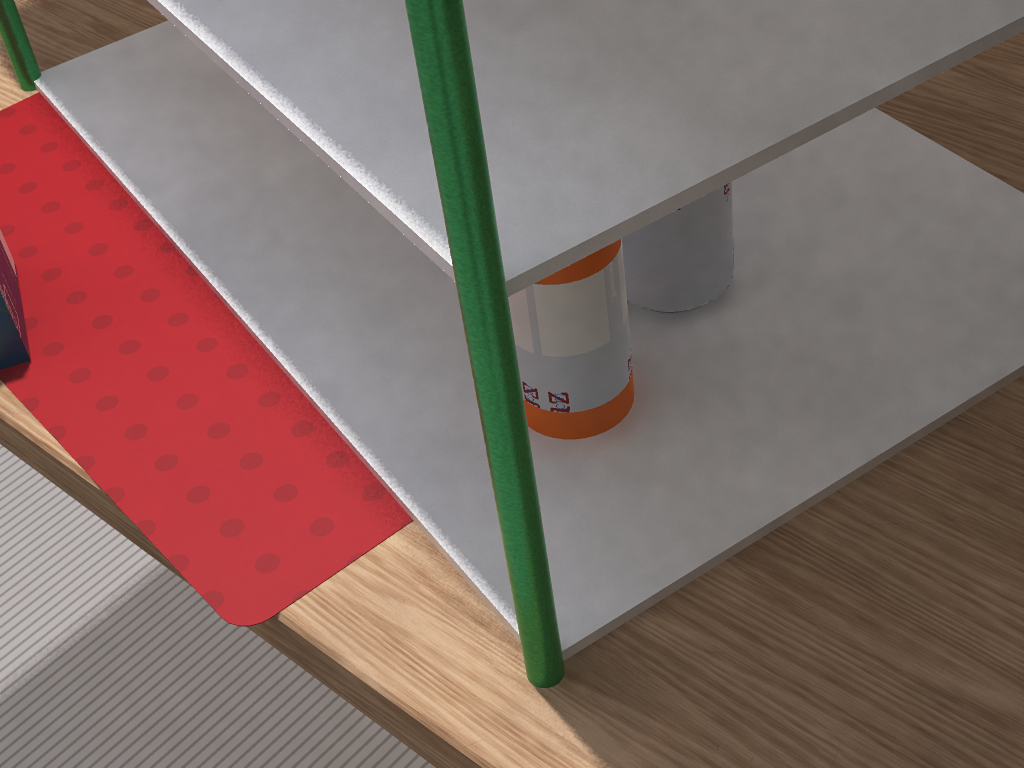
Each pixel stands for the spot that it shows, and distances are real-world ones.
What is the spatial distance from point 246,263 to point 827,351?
0.27 meters

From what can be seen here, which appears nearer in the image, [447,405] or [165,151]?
[447,405]

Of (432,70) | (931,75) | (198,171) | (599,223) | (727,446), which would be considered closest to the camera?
(432,70)

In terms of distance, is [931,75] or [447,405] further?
[447,405]

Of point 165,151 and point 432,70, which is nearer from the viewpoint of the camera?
point 432,70

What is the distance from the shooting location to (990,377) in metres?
0.60

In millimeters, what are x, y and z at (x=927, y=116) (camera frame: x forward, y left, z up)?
(745, -202, 130)

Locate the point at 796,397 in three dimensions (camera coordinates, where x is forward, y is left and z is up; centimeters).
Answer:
(60.8, -11.3, -0.5)

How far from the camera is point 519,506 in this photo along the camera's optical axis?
0.46 meters

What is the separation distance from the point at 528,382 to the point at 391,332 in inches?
3.79

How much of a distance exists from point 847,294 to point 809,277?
19 millimetres

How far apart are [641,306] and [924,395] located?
0.12 m

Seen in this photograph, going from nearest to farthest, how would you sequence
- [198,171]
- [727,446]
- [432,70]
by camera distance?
[432,70] → [727,446] → [198,171]

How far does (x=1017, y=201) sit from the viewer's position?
0.68 m

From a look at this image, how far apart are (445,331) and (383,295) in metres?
0.04

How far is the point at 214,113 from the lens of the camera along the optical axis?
2.664ft

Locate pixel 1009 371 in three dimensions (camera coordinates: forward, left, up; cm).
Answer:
(60.5, -19.6, 0.5)

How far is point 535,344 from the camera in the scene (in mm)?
574

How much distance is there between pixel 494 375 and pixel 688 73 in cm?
12.6

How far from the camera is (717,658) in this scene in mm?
528

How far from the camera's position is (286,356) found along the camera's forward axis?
2.170 ft

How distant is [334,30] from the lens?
0.53m

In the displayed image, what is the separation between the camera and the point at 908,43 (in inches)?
18.94
